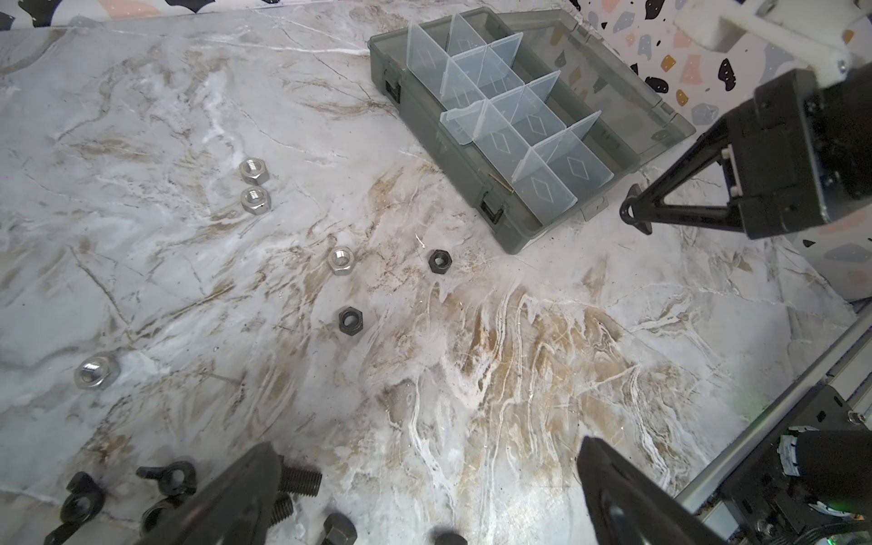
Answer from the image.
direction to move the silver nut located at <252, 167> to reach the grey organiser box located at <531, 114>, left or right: right
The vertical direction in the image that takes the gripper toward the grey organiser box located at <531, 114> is up.
